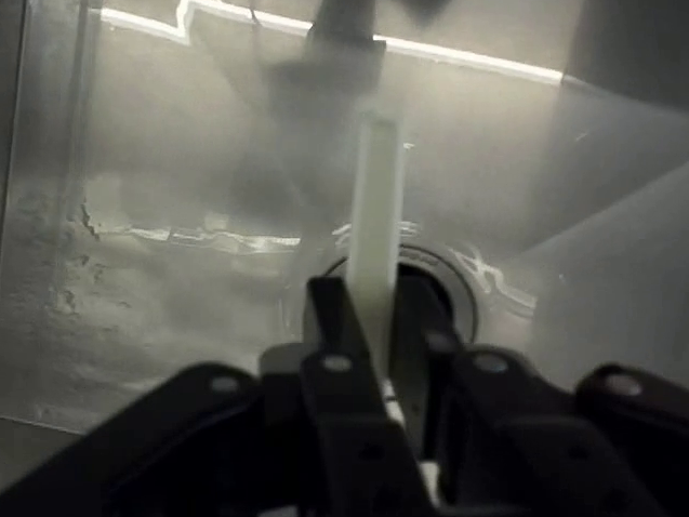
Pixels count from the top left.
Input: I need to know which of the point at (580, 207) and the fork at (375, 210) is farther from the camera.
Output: point at (580, 207)
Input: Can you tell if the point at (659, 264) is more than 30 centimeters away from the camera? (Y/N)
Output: Y.
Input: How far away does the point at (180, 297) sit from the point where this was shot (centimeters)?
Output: 56.1
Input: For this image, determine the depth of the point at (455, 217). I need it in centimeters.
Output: 55.2
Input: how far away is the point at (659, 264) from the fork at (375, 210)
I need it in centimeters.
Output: 45.1
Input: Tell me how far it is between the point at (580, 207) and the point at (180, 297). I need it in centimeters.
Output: 27.8
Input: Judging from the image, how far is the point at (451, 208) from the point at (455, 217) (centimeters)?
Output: 0.7
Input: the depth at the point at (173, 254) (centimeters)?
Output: 55.1
